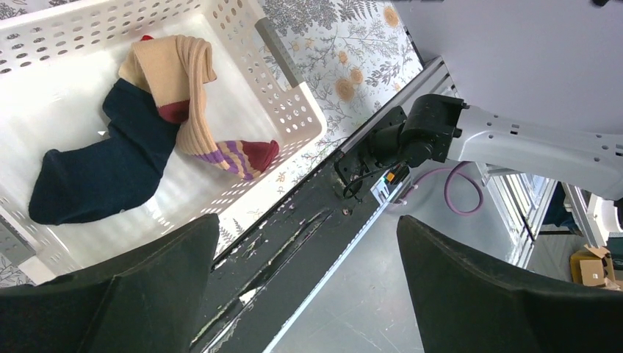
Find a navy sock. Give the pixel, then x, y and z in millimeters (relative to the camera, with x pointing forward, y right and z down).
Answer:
(103, 169), at (268, -180, -9)

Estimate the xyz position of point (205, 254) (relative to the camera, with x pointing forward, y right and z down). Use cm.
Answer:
(13.0, -4.5, 3.1)

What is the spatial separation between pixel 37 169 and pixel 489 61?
2.459 feet

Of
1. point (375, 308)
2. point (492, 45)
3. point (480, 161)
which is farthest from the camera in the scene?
point (492, 45)

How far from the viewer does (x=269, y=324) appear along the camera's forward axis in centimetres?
39.3

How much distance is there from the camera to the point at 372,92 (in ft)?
1.823

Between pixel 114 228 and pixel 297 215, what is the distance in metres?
0.216

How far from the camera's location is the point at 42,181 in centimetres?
27.4

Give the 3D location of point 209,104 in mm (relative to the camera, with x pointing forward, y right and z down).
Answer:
(379, -125, -91)

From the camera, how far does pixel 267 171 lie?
33.9cm

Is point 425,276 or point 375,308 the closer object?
point 425,276

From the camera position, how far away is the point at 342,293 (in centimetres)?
46.6

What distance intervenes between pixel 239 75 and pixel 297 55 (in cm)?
10.9

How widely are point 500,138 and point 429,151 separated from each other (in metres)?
0.084

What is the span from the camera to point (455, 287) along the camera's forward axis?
89 millimetres

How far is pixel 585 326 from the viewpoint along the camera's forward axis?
0.050 m

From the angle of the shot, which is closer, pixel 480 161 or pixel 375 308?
pixel 480 161

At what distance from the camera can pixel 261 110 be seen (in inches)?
16.47
